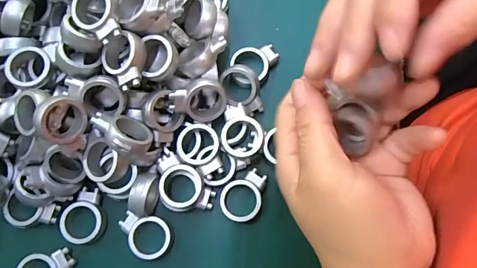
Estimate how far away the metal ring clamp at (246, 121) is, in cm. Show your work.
Endpoints: (239, 103), (239, 158)
Actual size ≈ 3.5 cm
Size in the image = 158 − 103 = 55 px
Focal length ≈ 390 px
Depth = focal length × actual size / size in the image = 390 × 3.5 / 55 = 24.8 cm
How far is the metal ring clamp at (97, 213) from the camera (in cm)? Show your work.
Endpoints: (84, 187), (83, 244)
Actual size ≈ 3.6 cm
Size in the image = √((84 − 83)² + (244 − 187)²) = 57 px
Depth = focal length × actual size / size in the image = 390 × 3.6 / 57 = 24.6 cm
